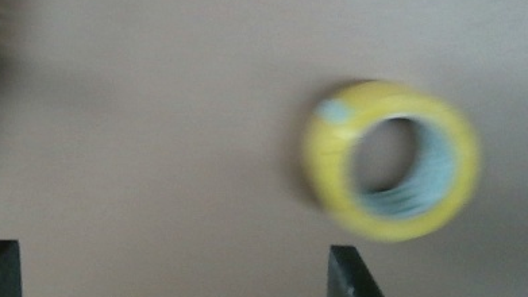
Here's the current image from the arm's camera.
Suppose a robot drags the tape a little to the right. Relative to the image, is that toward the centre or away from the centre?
away from the centre

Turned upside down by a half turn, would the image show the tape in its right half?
no

